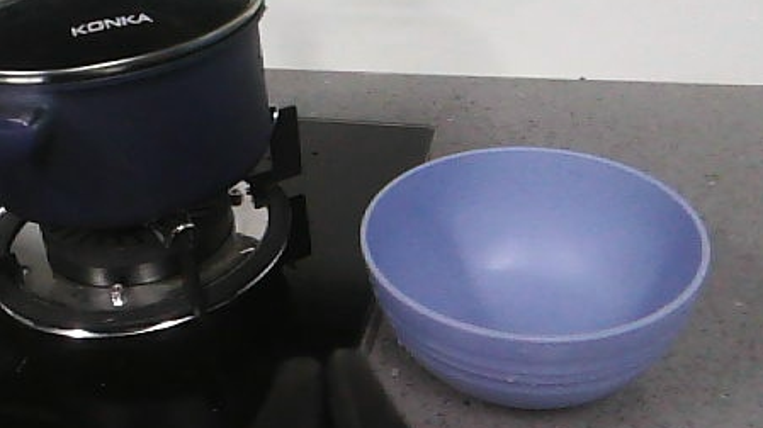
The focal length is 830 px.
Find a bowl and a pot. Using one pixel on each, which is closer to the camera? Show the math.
Bowl: at (537, 274), depth: about 43.5 cm
Pot: at (111, 97), depth: about 37.1 cm
Compare the depths: 37.1 < 43.5
Answer: pot
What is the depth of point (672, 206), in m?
0.380
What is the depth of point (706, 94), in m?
0.622
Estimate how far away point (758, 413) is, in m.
0.364
